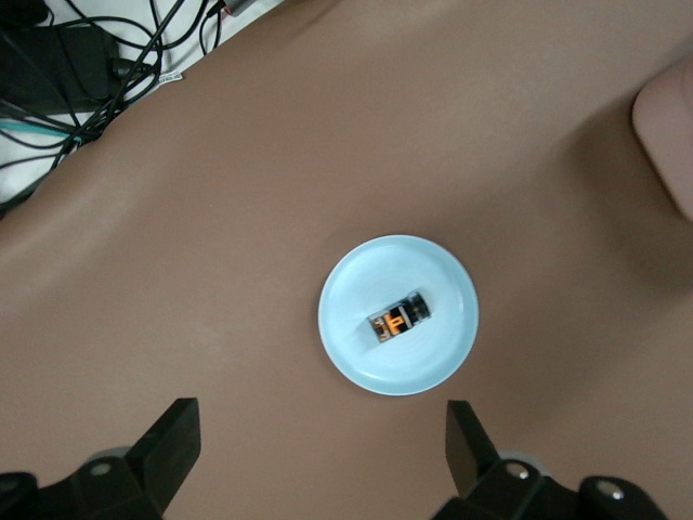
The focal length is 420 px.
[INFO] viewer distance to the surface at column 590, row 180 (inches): 20.4
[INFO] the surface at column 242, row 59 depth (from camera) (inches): 19.6
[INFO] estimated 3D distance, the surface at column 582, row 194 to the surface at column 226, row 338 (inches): 18.4
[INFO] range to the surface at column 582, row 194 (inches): 20.4
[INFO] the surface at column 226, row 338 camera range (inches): 19.5
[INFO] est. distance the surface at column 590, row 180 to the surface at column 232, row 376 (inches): 19.7
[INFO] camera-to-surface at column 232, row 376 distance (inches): 19.5
